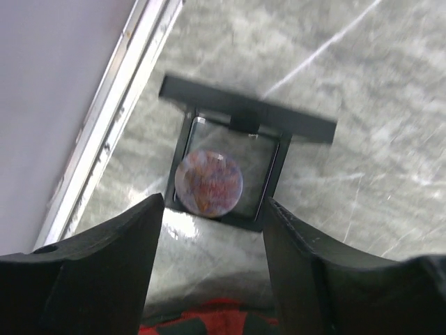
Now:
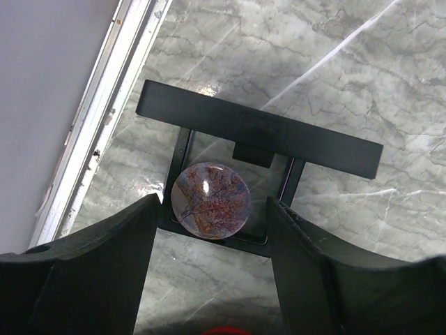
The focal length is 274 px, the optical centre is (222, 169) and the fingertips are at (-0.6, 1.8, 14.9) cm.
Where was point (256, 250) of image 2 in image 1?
[247, 227]
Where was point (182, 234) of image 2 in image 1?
[183, 212]
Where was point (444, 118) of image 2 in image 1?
[400, 114]
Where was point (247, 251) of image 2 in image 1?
[240, 228]
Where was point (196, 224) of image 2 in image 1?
[195, 203]
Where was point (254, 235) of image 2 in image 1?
[245, 214]
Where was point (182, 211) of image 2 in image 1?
[184, 192]
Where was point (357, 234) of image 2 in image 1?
[333, 213]
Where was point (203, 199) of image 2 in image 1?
[202, 180]
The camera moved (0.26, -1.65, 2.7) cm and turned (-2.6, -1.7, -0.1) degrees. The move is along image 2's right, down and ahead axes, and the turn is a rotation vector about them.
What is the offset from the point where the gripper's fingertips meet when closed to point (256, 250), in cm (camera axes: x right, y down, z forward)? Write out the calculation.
In image 1: (247, 227)
Lens distortion: small
With the camera's turn undone = (247, 227) rotated by (2.6, 1.7, 0.1) degrees = (255, 214)
Disparity in y = 214 − 250 = -36 px
Pixels from centre = 214 − 169 = 45 px
Depth = (focal length × move down − pixels from centre × move ahead) ÷ disparity = (274 × (-1.65) − 45 × 2.7) ÷ (-36) = (-452.1 − 121.5) ÷ (-36) = -573.6 ÷ (-36) = 15.9 cm
Right of the camera = (x − centre x) × depth ÷ focal length = (256 − 222) × 15.9 ÷ 274 = 2.0 cm
Down from the camera = (y − centre y) × depth ÷ focal length = (250 − 169) × 15.9 ÷ 274 = 4.7 cm
Offset = (right, down, depth) − fingertips = (2.0, 4.7, 15.9) − (-0.6, 1.8, 14.9) = (2.6, 2.9, 1.0) cm
Between the fingers? no
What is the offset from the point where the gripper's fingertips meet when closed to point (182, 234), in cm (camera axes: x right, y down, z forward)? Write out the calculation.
In image 1: (183, 212)
Lens distortion: small
With the camera's turn undone = (183, 212) rotated by (2.6, 1.7, 0.1) degrees = (191, 199)
Disparity in y = 199 − 234 = -35 px
Pixels from centre = 199 − 169 = 30 px
Depth = (focal length × move down − pixels from centre × move ahead) ÷ disparity = (274 × (-1.65) − 30 × 2.7) ÷ (-35) = (-452.1 − 81) ÷ (-35) = -533.1 ÷ (-35) = 15.2 cm
Right of the camera = (x − centre x) × depth ÷ focal length = (182 − 222) × 15.2 ÷ 274 = -2.2 cm
Down from the camera = (y − centre y) × depth ÷ focal length = (234 − 169) × 15.2 ÷ 274 = 3.6 cm
Offset = (right, down, depth) − fingertips = (-2.2, 3.6, 15.2) − (-0.6, 1.8, 14.9) = (-1.6, 1.8, 0.3) cm
Between the fingers? maybe
